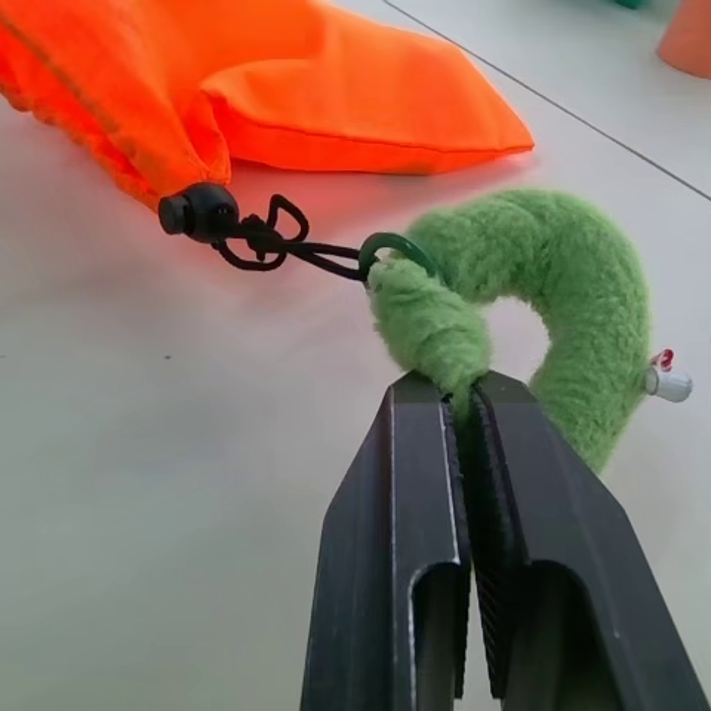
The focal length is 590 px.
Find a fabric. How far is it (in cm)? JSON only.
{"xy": [171, 88], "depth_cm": 18.8}
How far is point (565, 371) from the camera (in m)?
0.10
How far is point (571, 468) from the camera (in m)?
0.07
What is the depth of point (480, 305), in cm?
11.6
